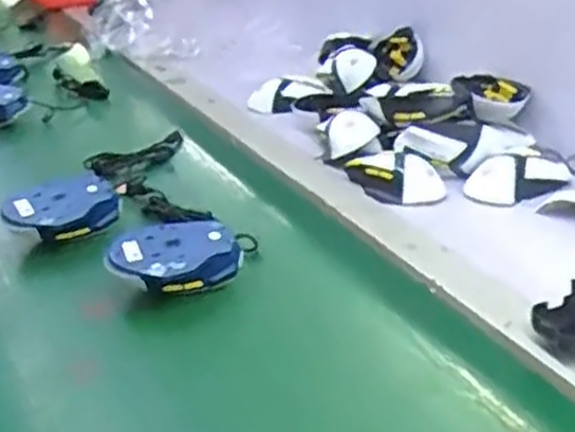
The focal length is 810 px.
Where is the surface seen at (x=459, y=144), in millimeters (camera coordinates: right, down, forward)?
(191, -79, 903)

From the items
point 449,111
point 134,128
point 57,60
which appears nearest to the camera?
point 449,111

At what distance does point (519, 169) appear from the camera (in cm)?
86.7

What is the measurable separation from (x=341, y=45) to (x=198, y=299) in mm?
601

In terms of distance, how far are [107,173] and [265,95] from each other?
0.968 ft

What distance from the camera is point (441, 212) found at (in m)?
0.849

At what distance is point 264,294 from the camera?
756 mm

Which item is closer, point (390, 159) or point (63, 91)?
point (390, 159)

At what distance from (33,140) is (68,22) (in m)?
0.482

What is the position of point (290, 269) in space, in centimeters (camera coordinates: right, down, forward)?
(0.3, 5.2, 79.5)

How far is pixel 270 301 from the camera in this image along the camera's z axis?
74.7cm

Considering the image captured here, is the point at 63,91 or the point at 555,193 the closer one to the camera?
the point at 555,193

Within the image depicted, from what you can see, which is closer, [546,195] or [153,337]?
[153,337]

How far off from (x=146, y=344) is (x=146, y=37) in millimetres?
896

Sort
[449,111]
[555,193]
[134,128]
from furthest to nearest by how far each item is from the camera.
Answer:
[134,128], [449,111], [555,193]

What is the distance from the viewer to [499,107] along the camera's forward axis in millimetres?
949

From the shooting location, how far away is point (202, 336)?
2.322 ft

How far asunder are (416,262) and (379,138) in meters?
0.227

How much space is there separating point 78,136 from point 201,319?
58.3 cm

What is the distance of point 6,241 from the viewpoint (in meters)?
0.861

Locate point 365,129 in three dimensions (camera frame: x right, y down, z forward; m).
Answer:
(0.091, -0.101, 0.948)

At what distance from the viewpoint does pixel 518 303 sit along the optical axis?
680 millimetres

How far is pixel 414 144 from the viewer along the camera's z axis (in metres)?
0.908
